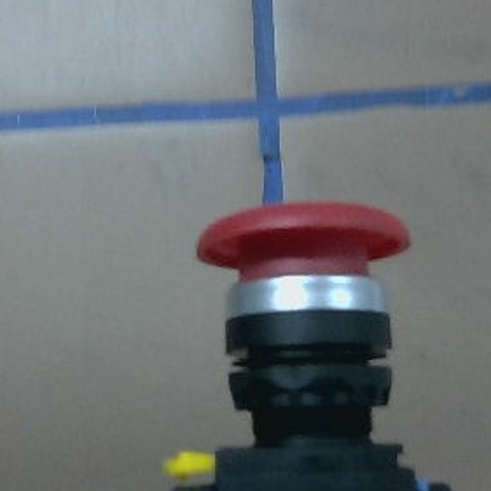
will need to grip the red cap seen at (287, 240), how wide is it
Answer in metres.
0.012m.
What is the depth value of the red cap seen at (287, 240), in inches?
5.7in.
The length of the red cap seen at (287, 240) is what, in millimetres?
39mm.
